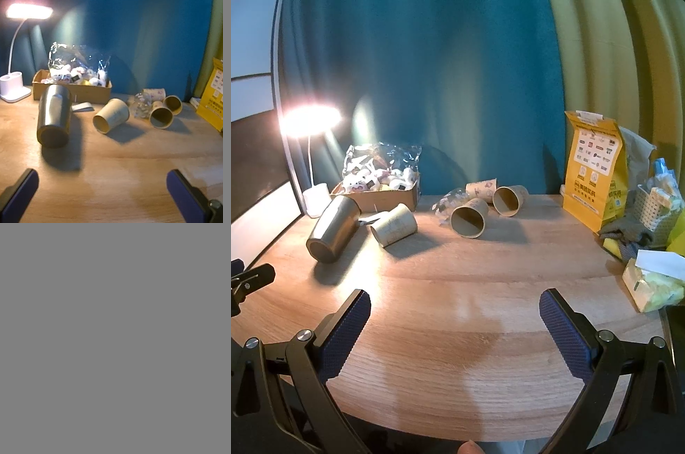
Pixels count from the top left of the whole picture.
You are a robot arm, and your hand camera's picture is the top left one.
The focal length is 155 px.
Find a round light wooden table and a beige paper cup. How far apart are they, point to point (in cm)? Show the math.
Round light wooden table: pixel (102, 216), depth: about 21.9 cm
Beige paper cup: pixel (111, 119), depth: about 36.5 cm
Gap across the image: about 16.3 cm
Depth gap = 36.5 - 21.9 = 14.6 cm
Distance = sqrt(gap across the image^2 + depth gap^2) = sqrt(16.3^2 + 14.6^2) = 21.9 cm
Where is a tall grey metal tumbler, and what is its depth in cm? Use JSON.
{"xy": [54, 116], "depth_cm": 30.1}
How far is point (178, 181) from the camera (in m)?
0.09
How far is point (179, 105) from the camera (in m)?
0.51
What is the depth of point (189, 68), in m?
0.57
